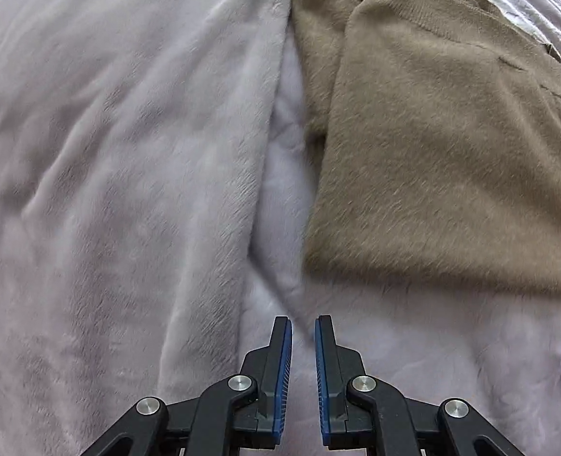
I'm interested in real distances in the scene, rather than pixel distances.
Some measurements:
1. What's the straight distance from pixel x=374, y=177 over to pixel x=352, y=420?
Approx. 11.2 centimetres
2. What's the straight distance from pixel x=399, y=47 over to pixel x=76, y=185?
Approx. 21.2 centimetres
3. What's the straight distance from pixel x=151, y=187 over to pixel x=231, y=261?
Approx. 5.1 centimetres
4. Could you check which is nearer to the camera, pixel x=76, y=185 or pixel x=399, y=47?
Pixel x=76, y=185
5. What's the distance from my viewpoint to pixel x=374, y=177?
Approx. 14.1 centimetres
6. For this photo, is pixel x=352, y=420 or pixel x=151, y=187 closer to the camera?
Pixel x=352, y=420
7. How far is pixel x=231, y=261 from me, looking through this camera?
Approx. 12.9 centimetres
8. Let me know the depth of pixel x=516, y=78.
Approx. 17.3 centimetres
